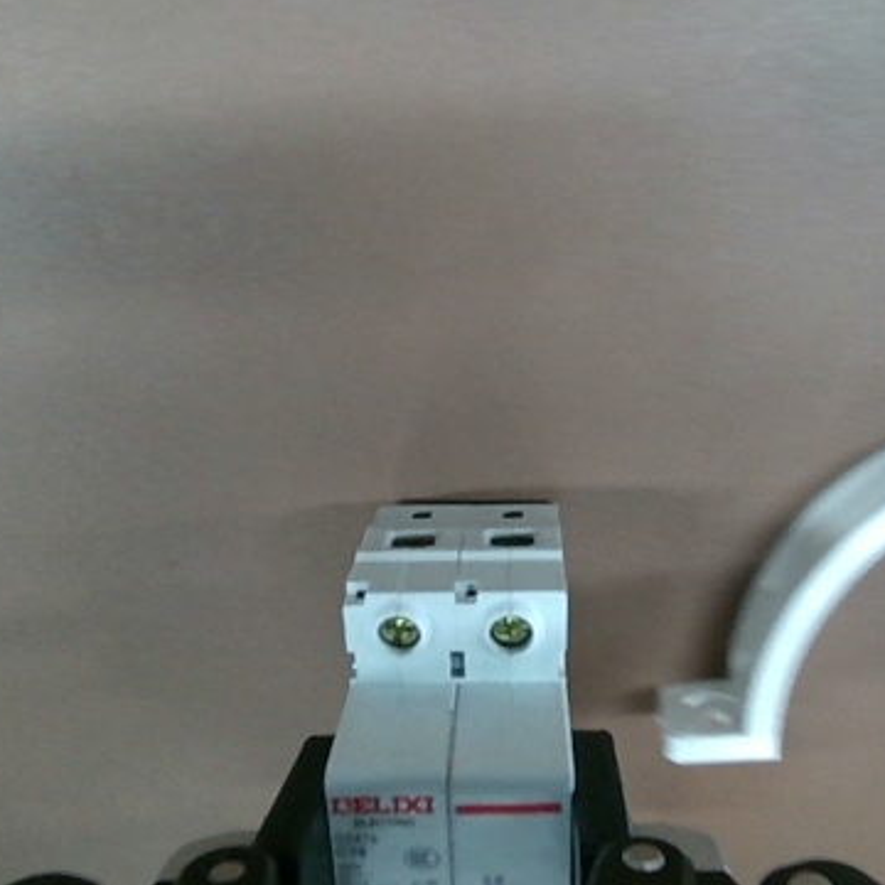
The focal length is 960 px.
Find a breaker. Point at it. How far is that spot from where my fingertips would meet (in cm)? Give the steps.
Where the fingertips would meet: pixel (456, 783), depth ≈ 16.4 cm
Breaker: pixel (451, 765), depth ≈ 13.6 cm
Forward = object depth - fingertip depth = 13.6 - 16.4 = -2.8 cm
Right of the fingertips ≈ 0.1 cm
Down from the fingertips ≈ -1.2 cm
Straight-line distance = √(forward² + right² + down²) = √((-2.8)² + 0.1² + (-1.2)²) = 3.0 cm
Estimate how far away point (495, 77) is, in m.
0.166
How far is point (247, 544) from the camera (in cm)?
19.8
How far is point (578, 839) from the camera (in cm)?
13.5
